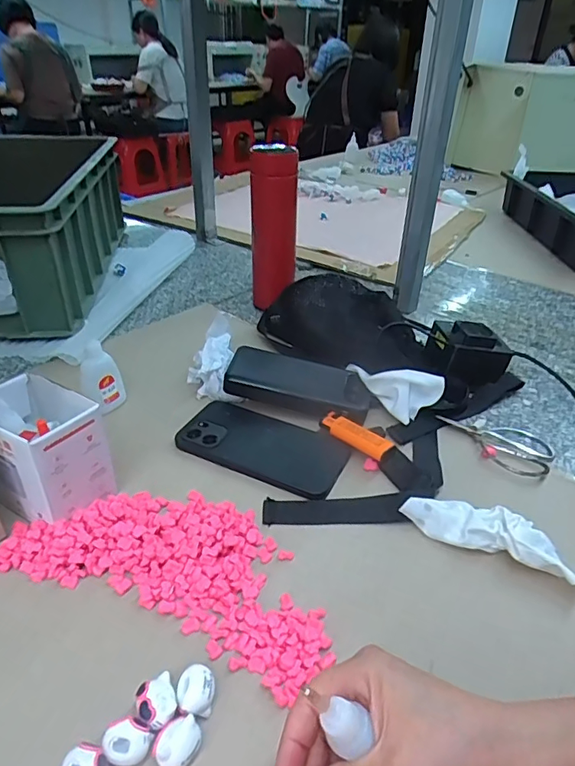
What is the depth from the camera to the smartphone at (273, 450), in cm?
49.7
